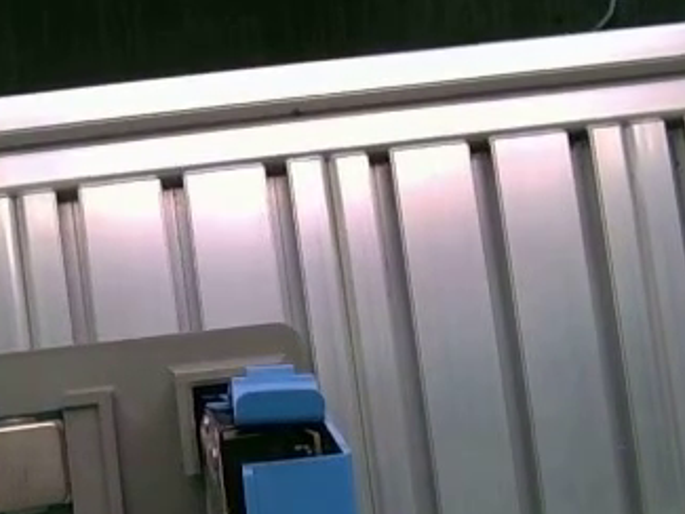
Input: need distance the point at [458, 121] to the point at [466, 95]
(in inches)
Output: 0.5 in.
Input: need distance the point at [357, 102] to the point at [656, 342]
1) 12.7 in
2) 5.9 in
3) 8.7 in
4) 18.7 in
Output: 2) 5.9 in
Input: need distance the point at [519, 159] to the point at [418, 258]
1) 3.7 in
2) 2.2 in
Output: 2) 2.2 in
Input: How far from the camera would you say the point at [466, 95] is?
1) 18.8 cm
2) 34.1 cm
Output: 2) 34.1 cm
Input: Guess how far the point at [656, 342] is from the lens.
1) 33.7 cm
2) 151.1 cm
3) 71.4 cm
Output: 1) 33.7 cm
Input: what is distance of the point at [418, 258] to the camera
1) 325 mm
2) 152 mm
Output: 1) 325 mm
